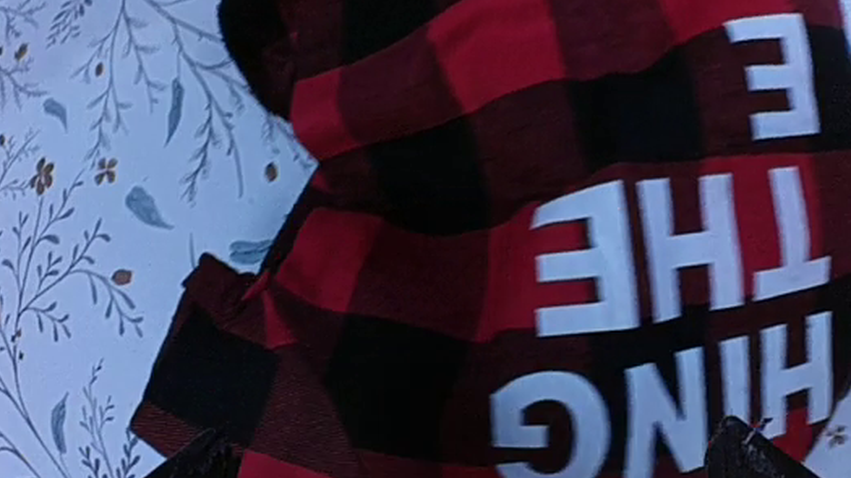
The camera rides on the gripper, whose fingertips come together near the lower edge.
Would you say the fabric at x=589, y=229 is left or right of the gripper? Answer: right
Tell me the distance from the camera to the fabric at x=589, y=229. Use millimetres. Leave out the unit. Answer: 133
